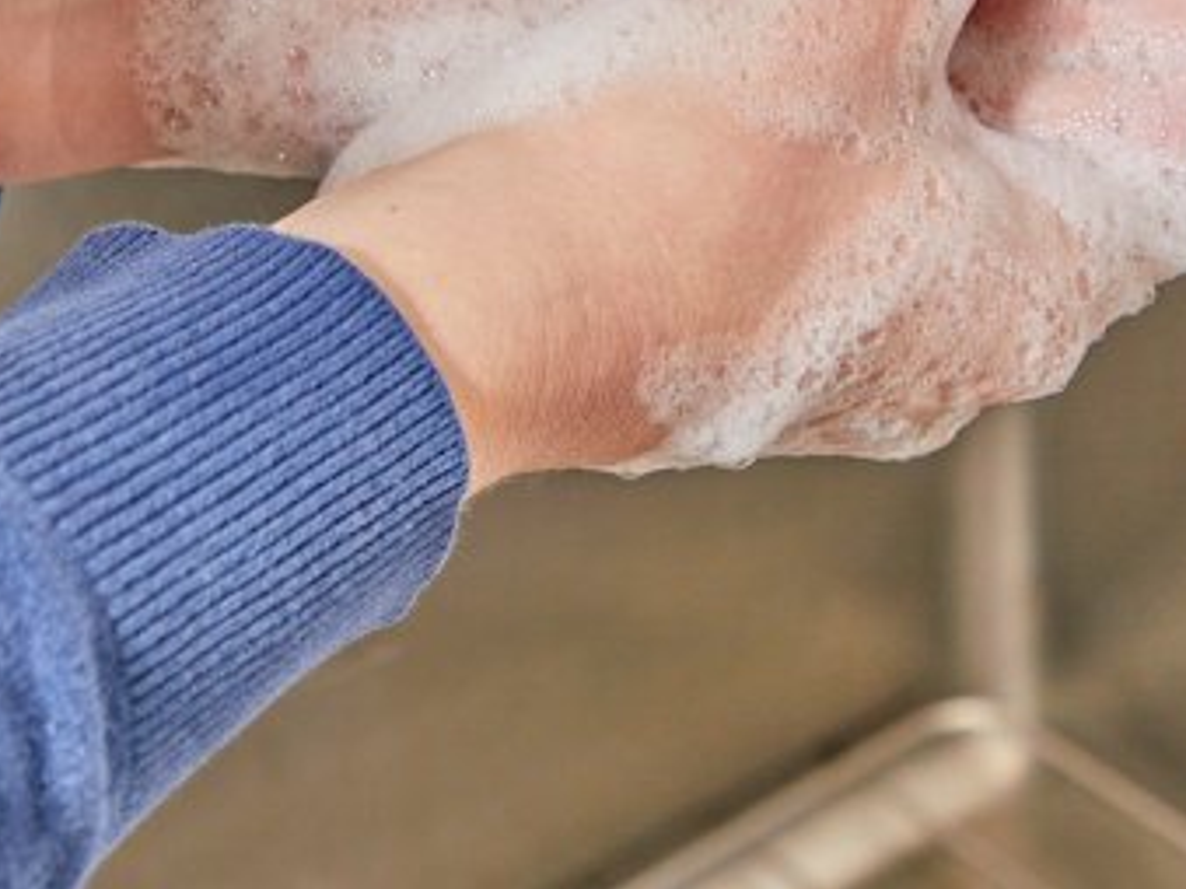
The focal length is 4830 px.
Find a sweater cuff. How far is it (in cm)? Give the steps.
Pixel: (215, 463)
Edge pixels: (103, 232), (306, 666)
Size in the image = √((306 − 103)² + (666 − 232)²) = 479 px
Physical size ≈ 6.6 cm
Distance = focal length × physical size / size in the image = 4830 × 6.6 / 479 = 66.6 cm
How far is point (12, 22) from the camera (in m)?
0.831
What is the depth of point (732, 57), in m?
0.747
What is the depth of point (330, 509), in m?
0.670
